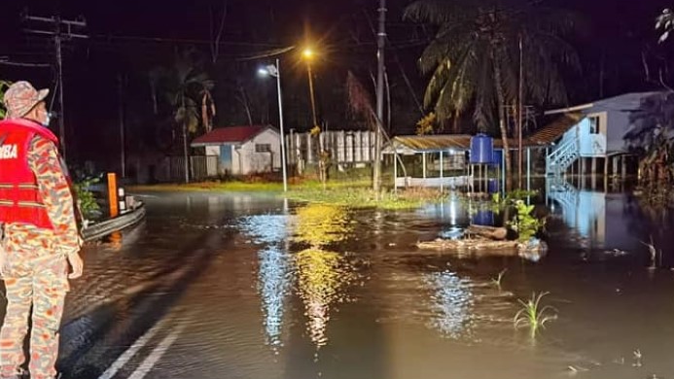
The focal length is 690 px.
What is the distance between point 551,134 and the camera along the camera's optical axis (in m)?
37.3

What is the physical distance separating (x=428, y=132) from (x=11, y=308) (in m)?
35.2

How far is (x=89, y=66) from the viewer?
160 ft

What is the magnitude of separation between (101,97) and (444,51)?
29419 millimetres

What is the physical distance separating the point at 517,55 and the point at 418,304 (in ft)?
73.3

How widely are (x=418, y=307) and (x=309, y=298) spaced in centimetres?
130

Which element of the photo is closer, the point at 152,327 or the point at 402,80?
the point at 152,327

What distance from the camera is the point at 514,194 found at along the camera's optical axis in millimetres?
23108

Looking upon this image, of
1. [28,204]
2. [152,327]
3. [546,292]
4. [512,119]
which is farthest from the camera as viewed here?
[512,119]

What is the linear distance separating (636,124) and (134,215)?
28631 mm

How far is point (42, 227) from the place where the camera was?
423 cm

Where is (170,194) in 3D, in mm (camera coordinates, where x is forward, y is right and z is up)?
(29302, -7167, -229)

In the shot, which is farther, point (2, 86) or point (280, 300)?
point (2, 86)

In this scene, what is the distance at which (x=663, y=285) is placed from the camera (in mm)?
9014

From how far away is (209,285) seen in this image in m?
9.06

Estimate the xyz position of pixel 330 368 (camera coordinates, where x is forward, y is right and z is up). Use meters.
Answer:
(5.55, -0.06, -1.43)

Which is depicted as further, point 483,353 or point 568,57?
point 568,57

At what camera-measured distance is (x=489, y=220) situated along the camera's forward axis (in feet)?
55.4

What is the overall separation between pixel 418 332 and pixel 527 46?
2349 cm

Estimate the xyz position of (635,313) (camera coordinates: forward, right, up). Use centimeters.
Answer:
(750, 315, -130)

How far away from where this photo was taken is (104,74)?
161 feet

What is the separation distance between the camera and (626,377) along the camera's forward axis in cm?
543

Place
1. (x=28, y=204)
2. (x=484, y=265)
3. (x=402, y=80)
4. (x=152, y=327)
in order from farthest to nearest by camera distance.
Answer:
1. (x=402, y=80)
2. (x=484, y=265)
3. (x=152, y=327)
4. (x=28, y=204)
